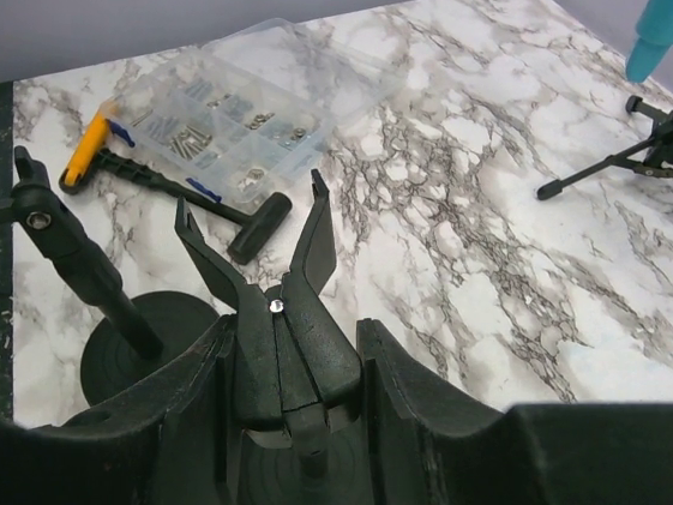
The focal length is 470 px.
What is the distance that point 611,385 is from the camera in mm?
346

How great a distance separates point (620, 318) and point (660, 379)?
0.172 feet

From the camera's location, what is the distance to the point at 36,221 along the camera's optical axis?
0.20 metres

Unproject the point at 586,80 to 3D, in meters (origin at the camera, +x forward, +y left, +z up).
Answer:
(0.559, -0.291, 0.200)

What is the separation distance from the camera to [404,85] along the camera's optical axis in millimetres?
548

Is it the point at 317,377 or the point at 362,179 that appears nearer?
the point at 317,377

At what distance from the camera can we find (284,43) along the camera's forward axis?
59.2 centimetres

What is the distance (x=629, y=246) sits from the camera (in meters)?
0.42

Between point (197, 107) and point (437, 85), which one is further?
point (437, 85)

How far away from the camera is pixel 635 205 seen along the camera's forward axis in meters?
0.45

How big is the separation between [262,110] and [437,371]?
1.079ft

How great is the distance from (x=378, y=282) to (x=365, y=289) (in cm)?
1.3

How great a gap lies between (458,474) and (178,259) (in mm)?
386

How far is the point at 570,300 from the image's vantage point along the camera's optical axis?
15.24 inches

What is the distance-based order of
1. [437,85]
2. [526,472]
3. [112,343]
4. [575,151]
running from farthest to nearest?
[437,85]
[575,151]
[112,343]
[526,472]

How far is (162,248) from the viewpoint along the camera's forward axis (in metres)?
0.41

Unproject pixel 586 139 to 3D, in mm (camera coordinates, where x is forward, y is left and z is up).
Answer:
(501, -261, 118)

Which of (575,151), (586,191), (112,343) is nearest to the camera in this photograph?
(112,343)

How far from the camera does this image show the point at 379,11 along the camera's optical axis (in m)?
0.64

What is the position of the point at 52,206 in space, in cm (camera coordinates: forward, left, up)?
(19.9, 12.3, 2.0)

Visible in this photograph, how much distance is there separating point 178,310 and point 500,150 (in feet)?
1.15

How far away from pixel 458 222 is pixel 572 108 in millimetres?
222

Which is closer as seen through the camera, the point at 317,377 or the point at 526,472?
the point at 526,472
